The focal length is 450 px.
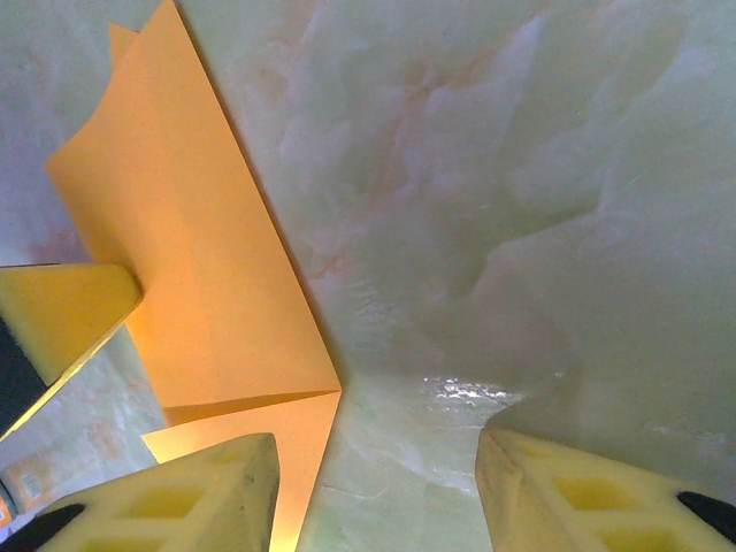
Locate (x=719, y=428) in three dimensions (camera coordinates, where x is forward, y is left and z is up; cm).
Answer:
(6.7, -5.3, -2.3)

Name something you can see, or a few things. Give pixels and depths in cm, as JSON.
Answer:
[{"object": "paper plane", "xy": [196, 265], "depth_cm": 13.0}]

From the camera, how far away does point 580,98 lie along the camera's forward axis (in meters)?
0.064

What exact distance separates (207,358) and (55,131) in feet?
0.319

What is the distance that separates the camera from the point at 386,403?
0.345 feet

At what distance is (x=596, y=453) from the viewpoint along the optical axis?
79mm

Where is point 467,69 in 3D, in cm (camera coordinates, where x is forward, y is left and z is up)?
(7.1, -1.5, 3.3)

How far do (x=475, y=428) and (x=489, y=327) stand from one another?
0.024 m

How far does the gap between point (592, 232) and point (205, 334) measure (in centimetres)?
11.4

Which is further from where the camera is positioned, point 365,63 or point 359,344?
point 359,344

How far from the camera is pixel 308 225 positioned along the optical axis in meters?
0.101

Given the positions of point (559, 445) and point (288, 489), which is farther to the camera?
point (288, 489)

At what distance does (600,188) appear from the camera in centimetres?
6.6

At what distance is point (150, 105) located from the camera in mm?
119

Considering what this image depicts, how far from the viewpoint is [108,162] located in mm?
140

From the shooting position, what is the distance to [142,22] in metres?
0.112

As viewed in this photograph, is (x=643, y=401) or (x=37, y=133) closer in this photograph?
(x=643, y=401)

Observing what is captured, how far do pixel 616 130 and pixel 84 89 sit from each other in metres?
0.148
